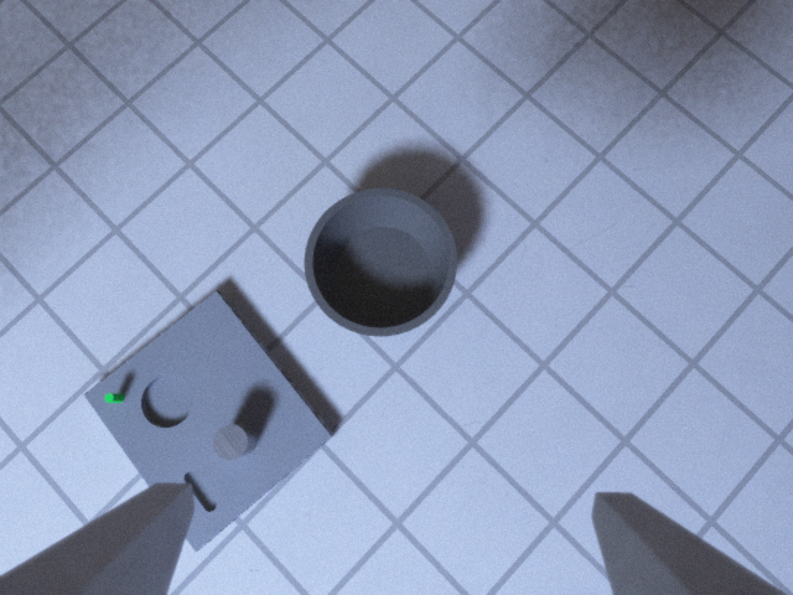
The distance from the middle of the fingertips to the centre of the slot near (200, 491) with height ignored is 3.8 inches.
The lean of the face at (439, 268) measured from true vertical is 18 deg.
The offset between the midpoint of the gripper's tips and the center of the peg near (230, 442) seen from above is 3.0 inches.
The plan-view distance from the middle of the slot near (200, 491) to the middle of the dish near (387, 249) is 5.3 inches.
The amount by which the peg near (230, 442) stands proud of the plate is 0.7 inches.
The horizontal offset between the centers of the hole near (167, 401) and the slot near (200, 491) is 1.8 inches.
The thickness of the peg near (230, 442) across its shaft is 0.6 inches.
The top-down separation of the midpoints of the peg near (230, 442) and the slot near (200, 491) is 1.2 inches.
